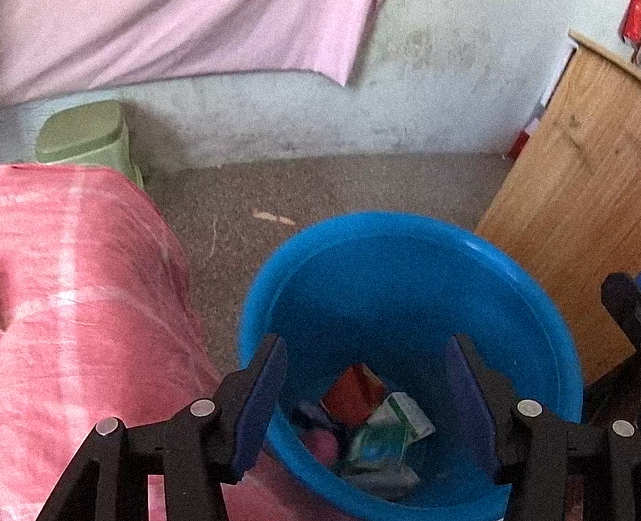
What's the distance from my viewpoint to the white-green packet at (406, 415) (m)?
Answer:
0.408 m
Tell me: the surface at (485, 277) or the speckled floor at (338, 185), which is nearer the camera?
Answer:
the surface at (485, 277)
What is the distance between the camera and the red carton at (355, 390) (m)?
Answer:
0.427 m
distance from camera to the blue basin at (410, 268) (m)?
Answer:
0.333 m
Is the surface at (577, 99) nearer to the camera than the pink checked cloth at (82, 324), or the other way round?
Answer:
the pink checked cloth at (82, 324)
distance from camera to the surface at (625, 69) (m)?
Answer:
0.281 m
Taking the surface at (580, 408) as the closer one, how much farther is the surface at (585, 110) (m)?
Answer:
0.179 m
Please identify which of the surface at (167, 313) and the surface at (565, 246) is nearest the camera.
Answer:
the surface at (167, 313)
